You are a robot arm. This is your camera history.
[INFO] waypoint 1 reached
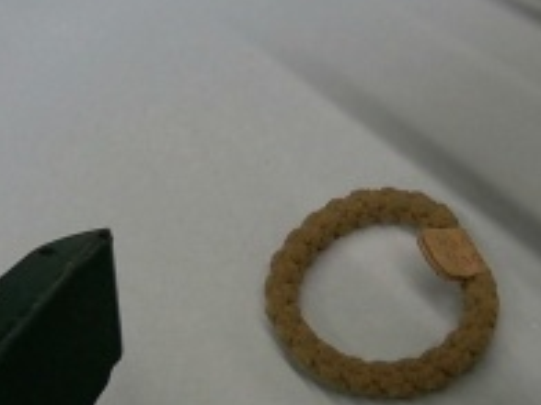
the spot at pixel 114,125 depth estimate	20 centimeters.
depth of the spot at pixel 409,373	13 centimeters.
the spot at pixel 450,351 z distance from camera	13 centimeters.
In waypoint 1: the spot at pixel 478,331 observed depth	13 centimeters.
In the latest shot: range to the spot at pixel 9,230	19 centimeters.
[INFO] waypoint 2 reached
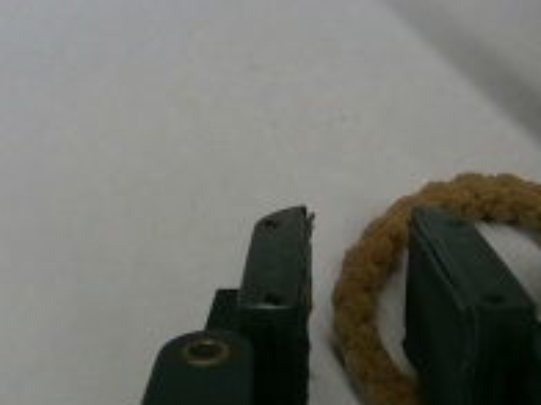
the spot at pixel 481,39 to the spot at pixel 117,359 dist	11 centimeters.
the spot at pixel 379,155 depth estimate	13 centimeters.
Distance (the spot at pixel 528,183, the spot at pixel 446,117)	3 centimeters.
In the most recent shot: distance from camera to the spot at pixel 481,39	14 centimeters.
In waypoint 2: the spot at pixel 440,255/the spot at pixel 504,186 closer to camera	The spot at pixel 440,255.
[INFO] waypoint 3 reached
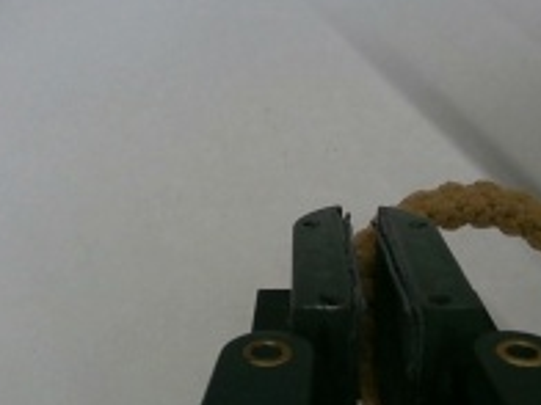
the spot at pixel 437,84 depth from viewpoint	19 centimeters.
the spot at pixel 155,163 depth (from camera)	20 centimeters.
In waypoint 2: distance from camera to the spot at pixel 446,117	13 centimeters.
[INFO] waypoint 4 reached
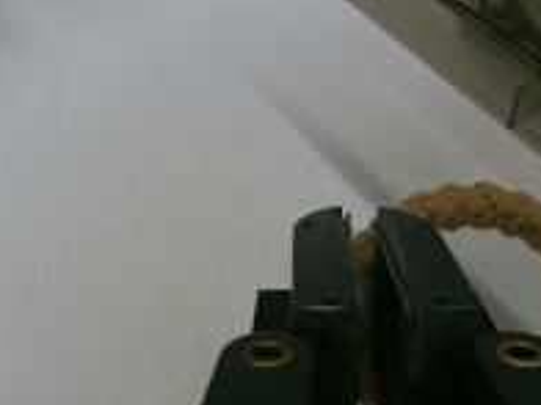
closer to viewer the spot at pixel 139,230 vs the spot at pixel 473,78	The spot at pixel 473,78.
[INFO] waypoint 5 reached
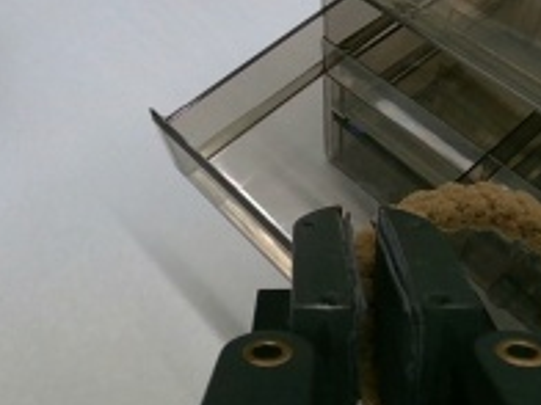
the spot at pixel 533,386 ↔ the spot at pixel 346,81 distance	17 centimeters.
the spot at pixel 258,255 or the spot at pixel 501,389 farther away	The spot at pixel 258,255.
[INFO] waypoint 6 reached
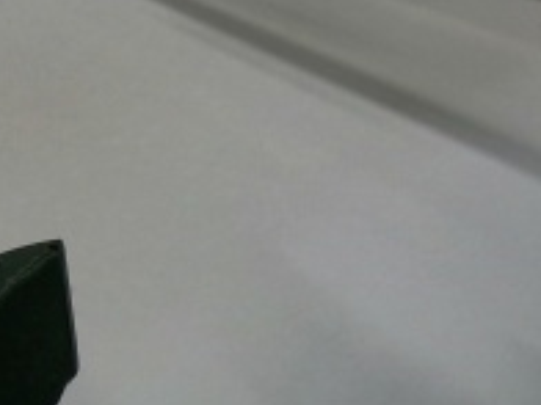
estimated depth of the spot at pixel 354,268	15 centimeters.
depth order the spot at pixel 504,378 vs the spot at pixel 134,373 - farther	The spot at pixel 134,373.
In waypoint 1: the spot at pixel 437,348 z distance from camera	13 centimeters.
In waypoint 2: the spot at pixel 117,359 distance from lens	12 centimeters.
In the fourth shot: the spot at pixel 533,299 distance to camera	21 centimeters.
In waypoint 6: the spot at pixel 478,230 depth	14 centimeters.
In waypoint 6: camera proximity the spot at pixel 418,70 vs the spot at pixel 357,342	The spot at pixel 357,342.
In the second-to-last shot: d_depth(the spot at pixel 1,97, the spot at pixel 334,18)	14 centimeters.
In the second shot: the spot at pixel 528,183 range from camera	12 centimeters.
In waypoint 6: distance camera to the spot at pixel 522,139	16 centimeters.
